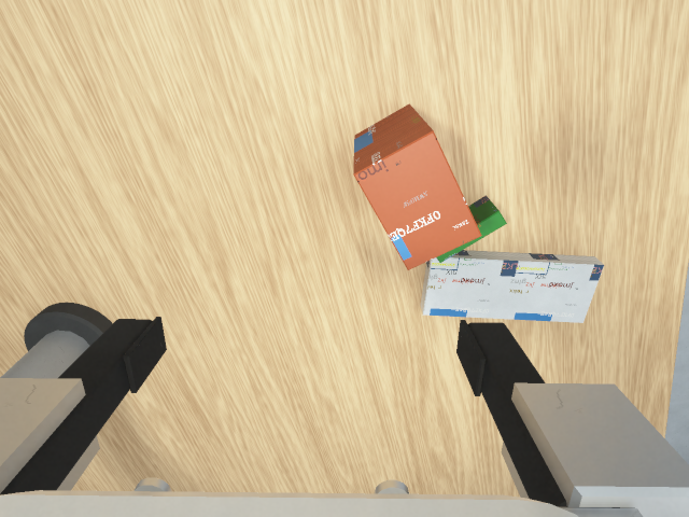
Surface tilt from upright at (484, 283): 90 deg
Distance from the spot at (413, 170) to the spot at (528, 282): 203 mm
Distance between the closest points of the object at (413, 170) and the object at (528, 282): 51 mm
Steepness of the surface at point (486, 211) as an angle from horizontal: 89 deg
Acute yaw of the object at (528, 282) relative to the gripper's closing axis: 2 deg
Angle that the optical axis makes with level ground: 63 deg
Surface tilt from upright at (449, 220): 90 deg
